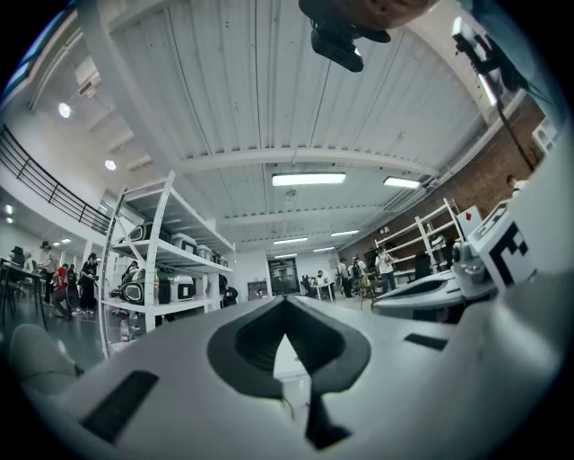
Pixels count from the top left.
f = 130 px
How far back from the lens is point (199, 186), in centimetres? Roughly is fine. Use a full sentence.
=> The camera sees point (199, 186) at a depth of 215 cm.
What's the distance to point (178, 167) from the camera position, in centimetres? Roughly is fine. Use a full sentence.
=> The depth of point (178, 167) is 150 cm.
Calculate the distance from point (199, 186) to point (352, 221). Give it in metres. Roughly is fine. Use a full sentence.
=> The estimated distance from point (352, 221) to point (199, 186) is 4.83 m.
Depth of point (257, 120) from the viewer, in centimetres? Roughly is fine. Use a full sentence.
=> From where the picture was taken, point (257, 120) is about 134 cm away.
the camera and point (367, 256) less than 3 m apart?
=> no
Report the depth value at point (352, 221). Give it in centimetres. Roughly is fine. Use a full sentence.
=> The depth of point (352, 221) is 475 cm.
